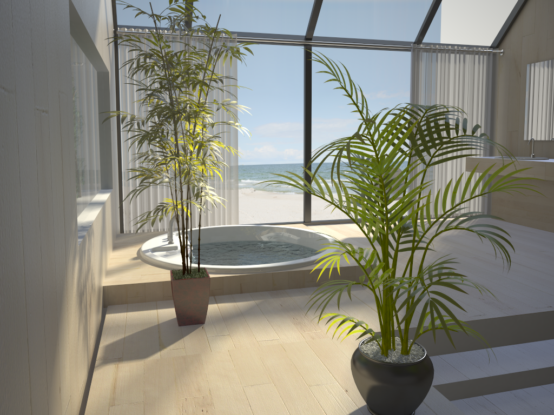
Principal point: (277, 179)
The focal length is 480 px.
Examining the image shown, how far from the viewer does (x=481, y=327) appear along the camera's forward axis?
2.67 m

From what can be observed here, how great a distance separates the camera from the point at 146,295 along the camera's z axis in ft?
9.73

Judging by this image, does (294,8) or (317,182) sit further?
(294,8)

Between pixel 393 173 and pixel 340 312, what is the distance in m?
1.55

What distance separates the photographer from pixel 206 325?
260cm

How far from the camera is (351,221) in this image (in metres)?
5.68

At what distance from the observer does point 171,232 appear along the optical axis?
3881 mm

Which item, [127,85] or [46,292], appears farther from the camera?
[127,85]

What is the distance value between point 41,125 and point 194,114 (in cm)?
129

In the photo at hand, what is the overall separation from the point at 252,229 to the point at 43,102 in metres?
3.46

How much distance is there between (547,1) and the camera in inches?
206

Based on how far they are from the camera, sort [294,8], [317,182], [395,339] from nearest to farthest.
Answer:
[317,182] → [395,339] → [294,8]

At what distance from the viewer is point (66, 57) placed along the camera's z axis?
5.69ft

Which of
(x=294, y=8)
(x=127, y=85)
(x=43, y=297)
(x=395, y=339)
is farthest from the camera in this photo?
(x=294, y=8)

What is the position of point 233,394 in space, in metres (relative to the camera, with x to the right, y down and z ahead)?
(-0.17, 0.86, 1.90)

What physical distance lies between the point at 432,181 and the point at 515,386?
11.8 ft

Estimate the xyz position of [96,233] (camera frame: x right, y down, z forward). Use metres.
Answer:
(-0.98, 0.30, 2.61)

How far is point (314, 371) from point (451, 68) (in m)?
4.70

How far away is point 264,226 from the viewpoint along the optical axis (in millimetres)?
4656

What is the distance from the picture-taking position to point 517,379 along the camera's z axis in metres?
2.43

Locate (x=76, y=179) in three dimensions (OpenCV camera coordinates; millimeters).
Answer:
(-939, 2, 2243)

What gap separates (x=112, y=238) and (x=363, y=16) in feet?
45.4

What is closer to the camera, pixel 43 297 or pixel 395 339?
pixel 43 297
